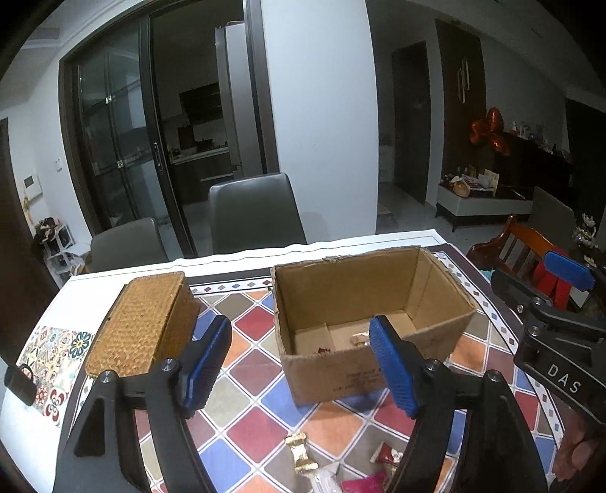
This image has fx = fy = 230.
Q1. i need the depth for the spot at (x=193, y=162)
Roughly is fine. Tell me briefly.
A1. Estimated at 294cm.

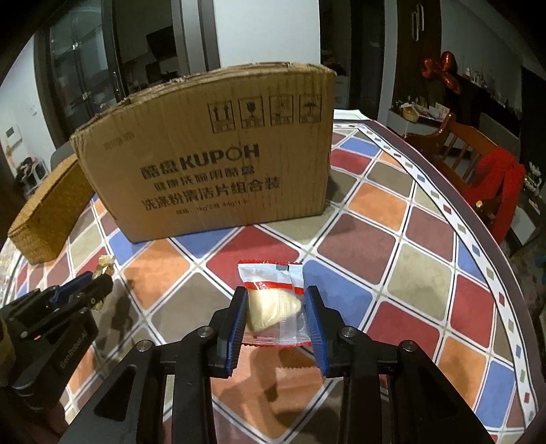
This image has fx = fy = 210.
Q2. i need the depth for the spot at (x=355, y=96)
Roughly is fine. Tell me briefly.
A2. Estimated at 258cm.

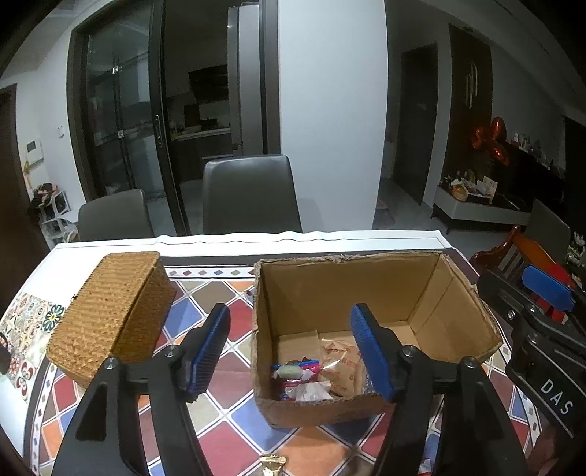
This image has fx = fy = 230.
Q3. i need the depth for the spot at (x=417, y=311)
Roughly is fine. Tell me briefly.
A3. Estimated at 30cm.

